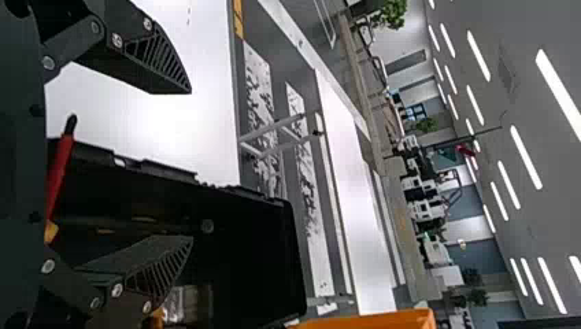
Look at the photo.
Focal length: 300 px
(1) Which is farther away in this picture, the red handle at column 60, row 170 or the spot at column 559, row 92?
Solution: the spot at column 559, row 92
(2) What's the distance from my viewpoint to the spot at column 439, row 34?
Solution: approx. 26.9 ft
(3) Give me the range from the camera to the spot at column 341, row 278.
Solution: approx. 9.8 ft
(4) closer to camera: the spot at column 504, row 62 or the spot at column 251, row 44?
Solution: the spot at column 251, row 44
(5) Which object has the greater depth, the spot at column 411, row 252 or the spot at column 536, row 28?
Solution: the spot at column 411, row 252
